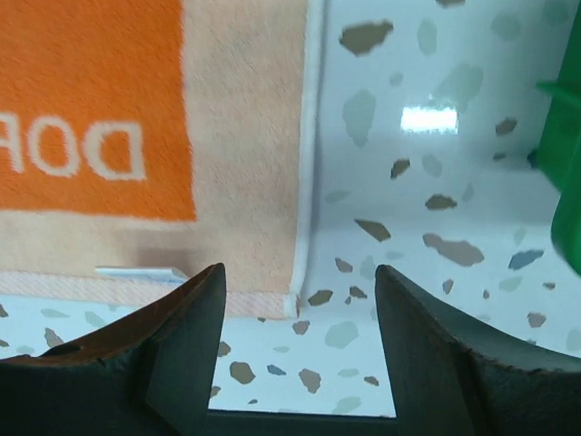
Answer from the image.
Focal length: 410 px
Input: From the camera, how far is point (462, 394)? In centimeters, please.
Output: 6.7 cm
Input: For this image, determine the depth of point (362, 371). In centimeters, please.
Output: 23.1 cm
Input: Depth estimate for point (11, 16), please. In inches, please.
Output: 6.2 in
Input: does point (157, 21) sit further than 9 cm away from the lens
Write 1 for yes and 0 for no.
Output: 1
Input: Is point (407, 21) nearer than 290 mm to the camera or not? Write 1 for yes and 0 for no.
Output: 1
